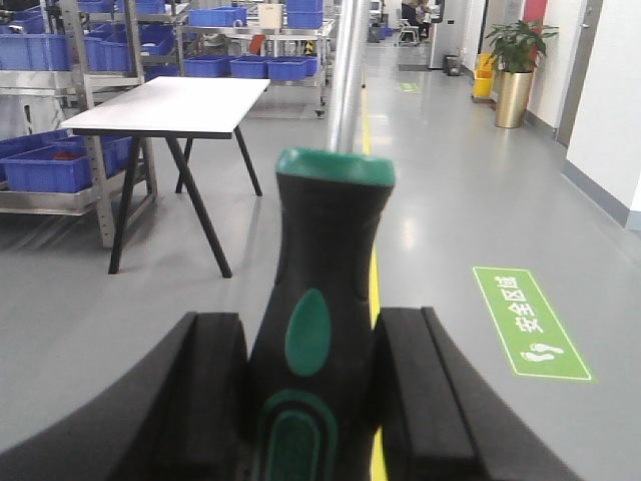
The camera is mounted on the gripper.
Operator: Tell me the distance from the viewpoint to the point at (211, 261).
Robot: roughly 90.5 inches
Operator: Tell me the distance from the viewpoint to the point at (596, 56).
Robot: roughly 121.7 inches
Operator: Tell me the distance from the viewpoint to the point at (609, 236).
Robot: roughly 102.8 inches
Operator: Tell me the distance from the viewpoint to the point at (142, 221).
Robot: roughly 104.9 inches
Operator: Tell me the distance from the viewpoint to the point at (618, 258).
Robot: roughly 94.8 inches
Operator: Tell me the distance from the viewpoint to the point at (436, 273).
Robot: roughly 88.4 inches
